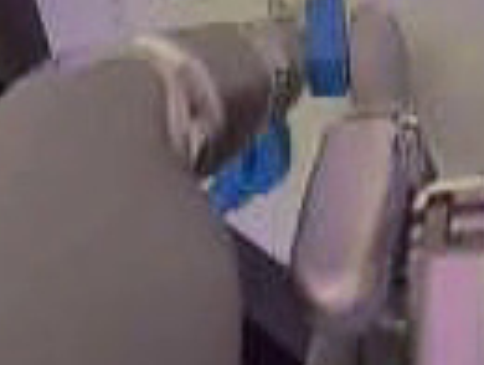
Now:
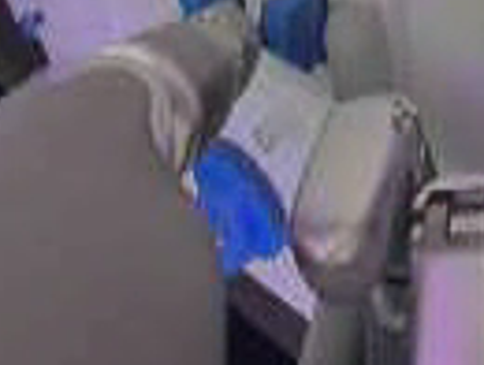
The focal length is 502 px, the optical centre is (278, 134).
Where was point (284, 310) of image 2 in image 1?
[276, 274]
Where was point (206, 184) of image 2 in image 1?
hidden
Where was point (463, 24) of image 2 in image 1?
out of view
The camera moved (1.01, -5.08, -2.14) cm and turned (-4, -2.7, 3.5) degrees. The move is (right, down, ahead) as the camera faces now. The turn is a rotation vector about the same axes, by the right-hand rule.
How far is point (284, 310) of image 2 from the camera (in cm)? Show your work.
Match in image 1: (276, 274)
Lens distortion: too large to triangulate
Depth ≈ 34.5 cm
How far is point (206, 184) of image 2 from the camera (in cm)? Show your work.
Match in image 1: hidden, so can't triangulate
Depth ≈ 24.6 cm
